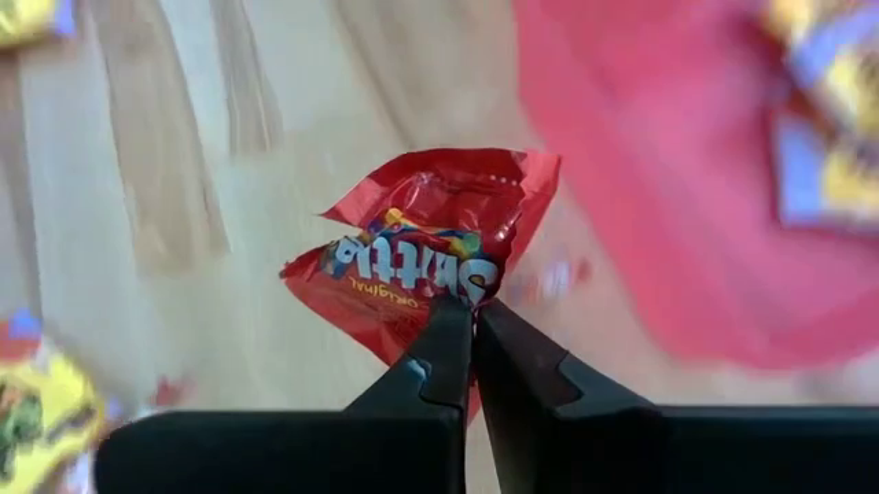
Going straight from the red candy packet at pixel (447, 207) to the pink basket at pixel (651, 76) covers 201 millimeters.
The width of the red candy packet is 43 millimeters.
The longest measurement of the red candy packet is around 61 millimeters.
